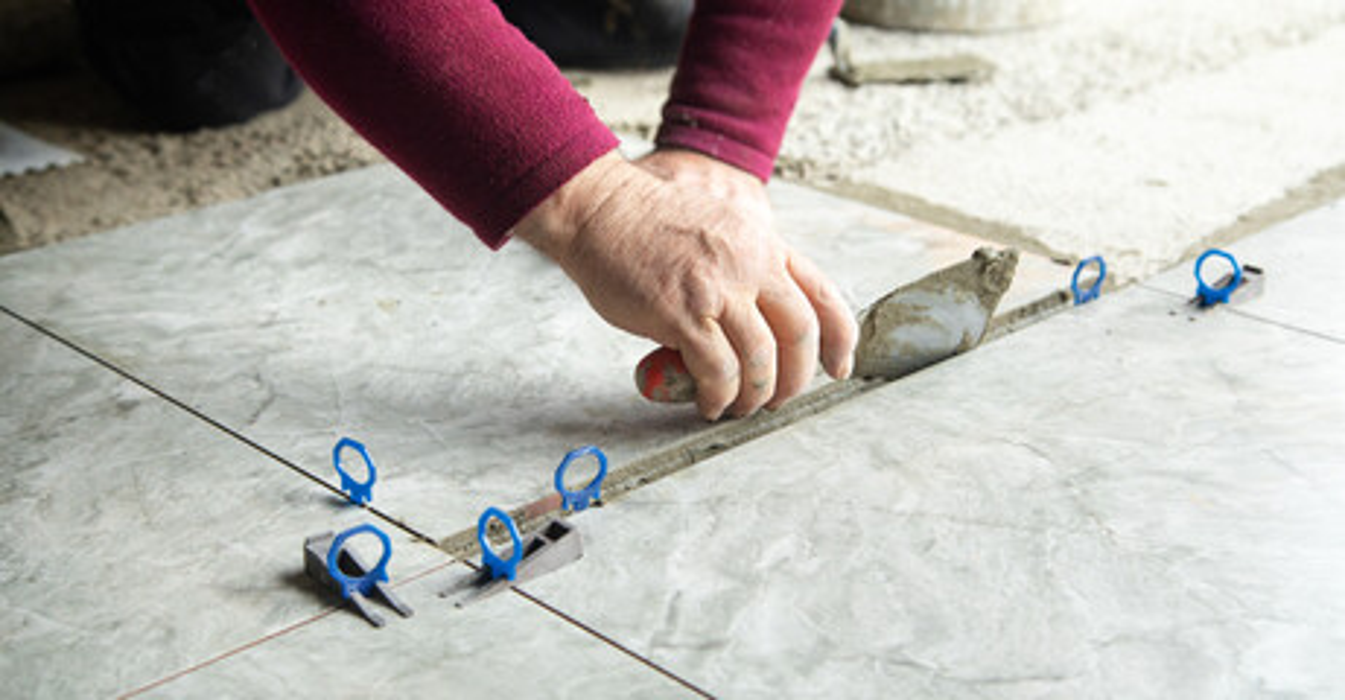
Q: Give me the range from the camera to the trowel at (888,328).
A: Approx. 43 in
